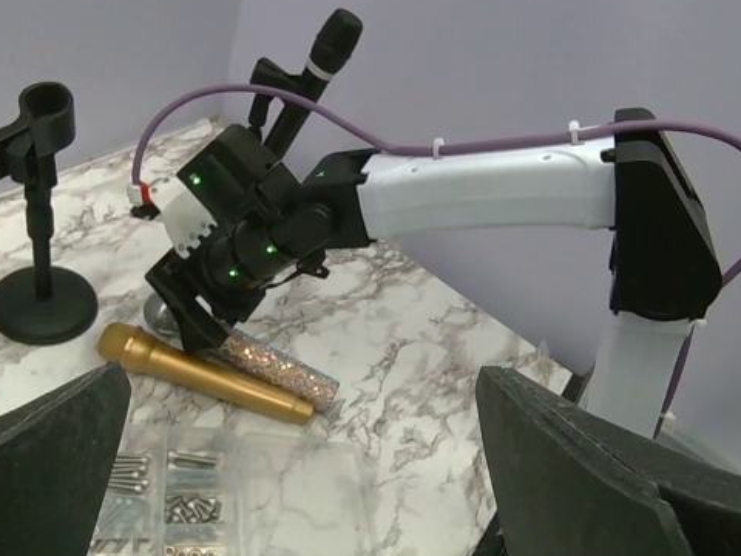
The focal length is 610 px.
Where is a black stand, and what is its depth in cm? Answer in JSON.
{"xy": [43, 303], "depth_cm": 65.3}
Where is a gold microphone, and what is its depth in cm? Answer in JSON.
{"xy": [136, 349], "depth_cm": 61.9}
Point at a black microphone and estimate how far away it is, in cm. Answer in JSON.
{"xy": [338, 36], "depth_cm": 65.7}
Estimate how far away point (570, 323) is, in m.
0.881
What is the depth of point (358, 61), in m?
0.876
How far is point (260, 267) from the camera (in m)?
0.534
